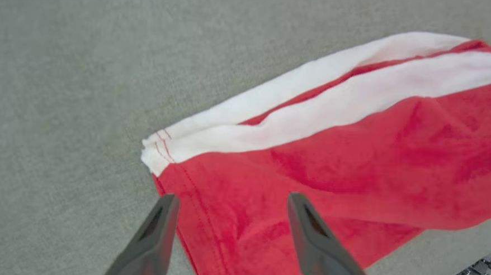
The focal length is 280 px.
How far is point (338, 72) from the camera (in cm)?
18.5
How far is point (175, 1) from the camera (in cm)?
18.1
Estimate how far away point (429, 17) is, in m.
0.207
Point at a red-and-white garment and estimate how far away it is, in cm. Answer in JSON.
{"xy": [373, 150], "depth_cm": 18.7}
